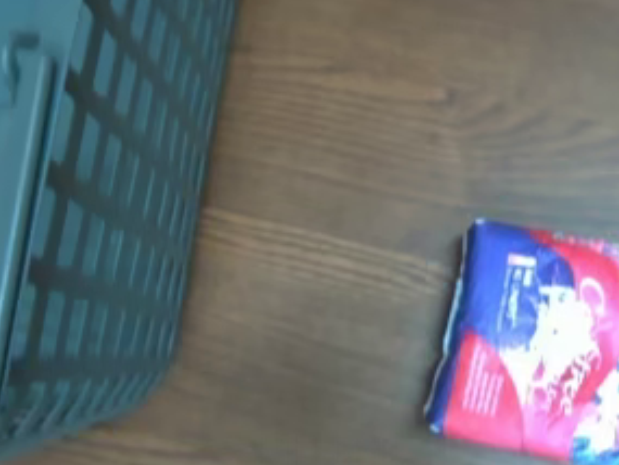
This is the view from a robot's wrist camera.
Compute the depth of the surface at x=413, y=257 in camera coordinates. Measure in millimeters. 480 millimeters.
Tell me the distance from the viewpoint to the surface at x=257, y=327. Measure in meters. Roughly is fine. 0.49 meters.
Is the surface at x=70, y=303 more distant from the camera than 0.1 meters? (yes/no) Yes.
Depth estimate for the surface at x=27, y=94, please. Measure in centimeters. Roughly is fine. 23 centimeters.
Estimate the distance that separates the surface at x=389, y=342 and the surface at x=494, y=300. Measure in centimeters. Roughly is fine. 9 centimeters.
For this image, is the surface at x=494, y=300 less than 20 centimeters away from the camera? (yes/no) No.
